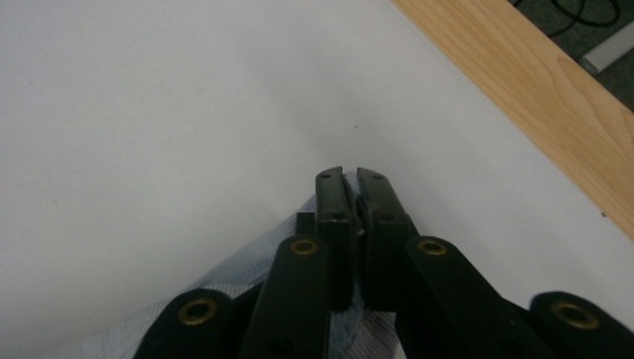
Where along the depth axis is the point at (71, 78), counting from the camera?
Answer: approx. 17.6 centimetres
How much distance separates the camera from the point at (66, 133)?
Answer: approx. 16.6 centimetres
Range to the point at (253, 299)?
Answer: approx. 6.8 centimetres
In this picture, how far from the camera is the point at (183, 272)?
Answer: approx. 14.9 centimetres
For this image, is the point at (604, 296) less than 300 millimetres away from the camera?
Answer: yes
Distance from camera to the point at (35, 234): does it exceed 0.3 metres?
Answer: no
